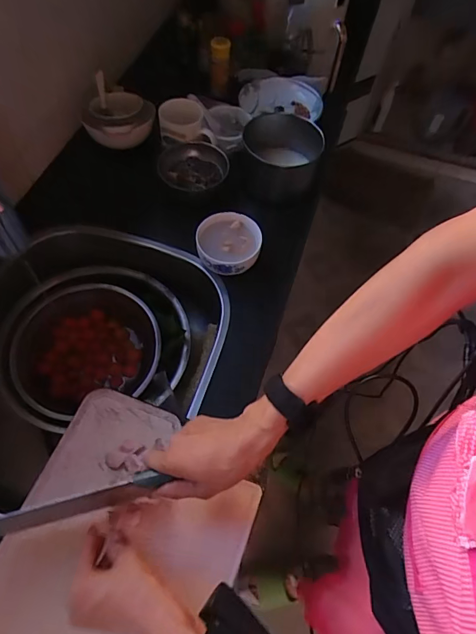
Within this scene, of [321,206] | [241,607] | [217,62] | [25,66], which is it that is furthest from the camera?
[321,206]

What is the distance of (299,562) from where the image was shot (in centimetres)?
116.9

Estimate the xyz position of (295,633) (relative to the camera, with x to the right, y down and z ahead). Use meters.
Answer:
(0.145, 0.804, 1.044)

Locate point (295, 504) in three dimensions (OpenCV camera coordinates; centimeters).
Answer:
(16.8, 54.6, 119.6)

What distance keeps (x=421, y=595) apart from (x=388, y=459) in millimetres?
154

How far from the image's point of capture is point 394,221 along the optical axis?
6.923 feet

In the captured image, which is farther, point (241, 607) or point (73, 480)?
point (73, 480)

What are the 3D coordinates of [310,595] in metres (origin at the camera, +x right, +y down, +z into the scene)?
(0.114, 0.437, 0.645)

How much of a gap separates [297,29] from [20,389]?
36.40 inches

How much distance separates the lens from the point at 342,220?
1913 millimetres

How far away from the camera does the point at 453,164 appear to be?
2144 mm

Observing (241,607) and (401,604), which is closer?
(241,607)

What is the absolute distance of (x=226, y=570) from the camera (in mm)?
474

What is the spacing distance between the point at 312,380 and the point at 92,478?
1.010 feet

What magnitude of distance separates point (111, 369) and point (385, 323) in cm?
47.5

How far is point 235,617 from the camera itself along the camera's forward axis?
359 mm

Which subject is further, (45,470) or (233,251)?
(233,251)

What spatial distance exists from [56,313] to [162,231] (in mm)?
234

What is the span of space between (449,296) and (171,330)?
47.5 cm

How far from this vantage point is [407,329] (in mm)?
369

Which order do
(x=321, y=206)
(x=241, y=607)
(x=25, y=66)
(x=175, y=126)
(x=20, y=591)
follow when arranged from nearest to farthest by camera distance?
(x=241, y=607) < (x=20, y=591) < (x=25, y=66) < (x=175, y=126) < (x=321, y=206)

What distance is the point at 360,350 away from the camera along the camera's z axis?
0.381 metres

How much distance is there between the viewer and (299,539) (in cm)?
121.5
